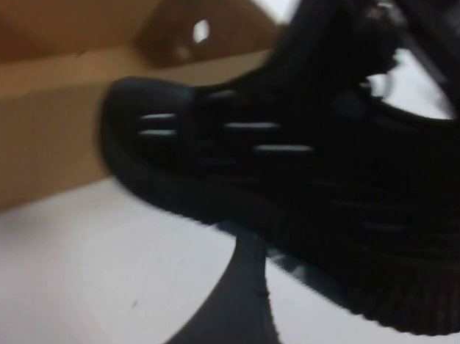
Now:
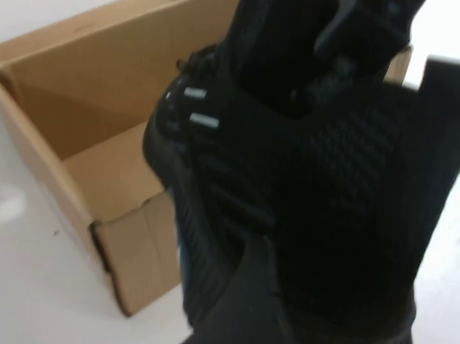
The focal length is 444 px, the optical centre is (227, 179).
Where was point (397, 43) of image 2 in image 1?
moved
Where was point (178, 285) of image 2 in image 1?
[49, 197]
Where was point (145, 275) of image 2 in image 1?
[16, 171]
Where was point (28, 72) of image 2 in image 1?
out of view
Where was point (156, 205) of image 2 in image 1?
[34, 101]
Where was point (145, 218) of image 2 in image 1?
[23, 110]
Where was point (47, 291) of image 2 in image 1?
out of view
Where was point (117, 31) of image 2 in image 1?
out of view
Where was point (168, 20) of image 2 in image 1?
out of view
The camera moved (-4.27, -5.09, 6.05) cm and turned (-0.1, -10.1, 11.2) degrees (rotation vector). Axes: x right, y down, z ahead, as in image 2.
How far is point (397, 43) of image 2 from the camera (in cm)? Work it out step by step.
Same point in image 1: it moved, so can't triangulate
Estimated depth ≈ 13.0 cm
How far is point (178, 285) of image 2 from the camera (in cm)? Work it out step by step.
Same point in image 1: (49, 197)
Lens distortion: small
Corrected for the turn = (49, 197) rotated by (0.1, 10.1, -11.2) degrees = (141, 220)
Disparity in y = 220 - 285 = -65 px
Pixels from centre = 220 - 179 = 41 px
Depth = (focal length · move down - pixels from centre · move ahead) / disparity = (444 · (-5.09) - 41 · 6.05) / (-65) = (-2259.96 - 248.05) / (-65) = -2508.01 / (-65) = 38.6 cm
